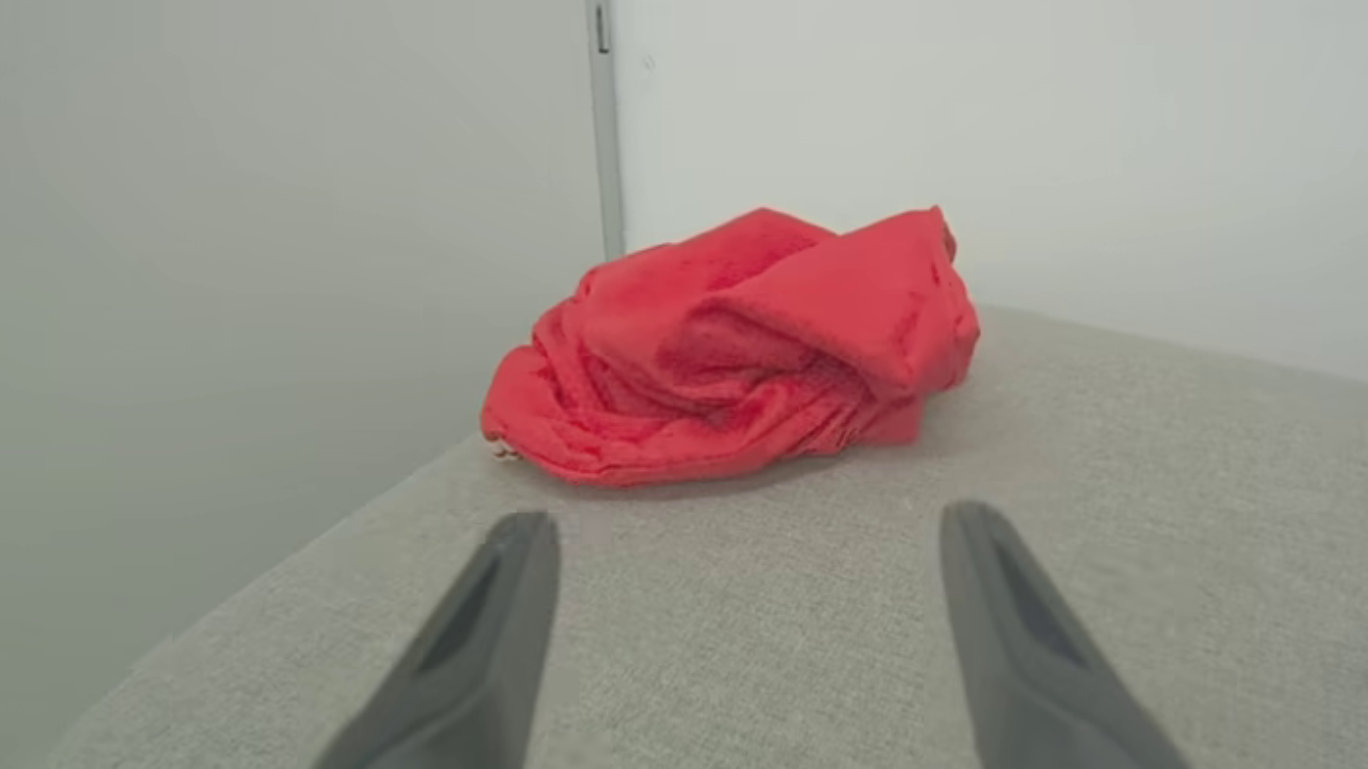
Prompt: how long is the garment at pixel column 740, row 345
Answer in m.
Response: Around 0.196 metres.

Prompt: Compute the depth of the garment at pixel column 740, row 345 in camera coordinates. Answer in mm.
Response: Around 354 millimetres.

